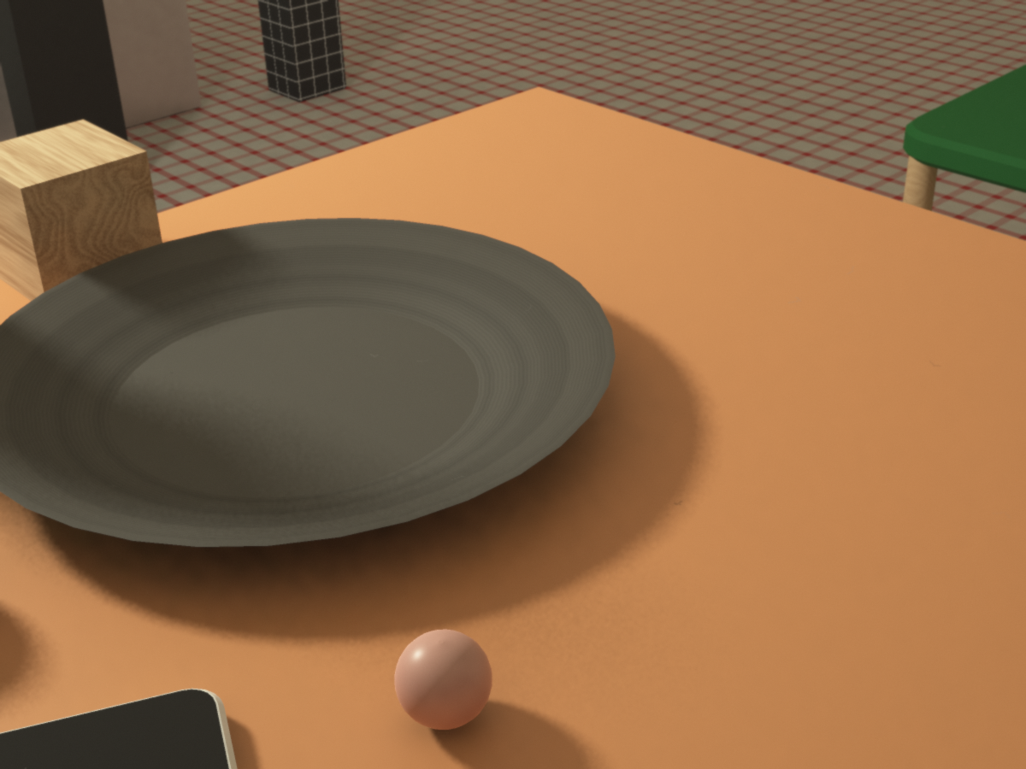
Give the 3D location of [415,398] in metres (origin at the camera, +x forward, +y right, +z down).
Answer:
(0.504, -0.036, 0.005)

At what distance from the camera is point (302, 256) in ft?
1.93

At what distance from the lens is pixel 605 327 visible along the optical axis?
0.51 metres

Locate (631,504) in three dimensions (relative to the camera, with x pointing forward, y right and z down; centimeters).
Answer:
(45.0, 3.9, 4.0)

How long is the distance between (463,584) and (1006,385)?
22.9cm

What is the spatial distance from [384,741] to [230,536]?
0.276 ft

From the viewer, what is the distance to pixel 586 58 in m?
2.99

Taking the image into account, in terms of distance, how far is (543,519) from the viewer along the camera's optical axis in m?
0.44

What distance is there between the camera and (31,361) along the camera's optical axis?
0.51 m

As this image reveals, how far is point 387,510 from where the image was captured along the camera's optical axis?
42.1cm

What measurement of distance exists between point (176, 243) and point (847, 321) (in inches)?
11.25

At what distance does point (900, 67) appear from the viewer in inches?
113.45

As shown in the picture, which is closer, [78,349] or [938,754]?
[938,754]

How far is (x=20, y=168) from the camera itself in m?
0.57

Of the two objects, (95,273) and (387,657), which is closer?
(387,657)

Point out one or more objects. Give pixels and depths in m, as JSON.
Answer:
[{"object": "plate", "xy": [293, 381], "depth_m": 0.517}]

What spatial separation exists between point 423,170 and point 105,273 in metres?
0.20

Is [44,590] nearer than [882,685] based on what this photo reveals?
No
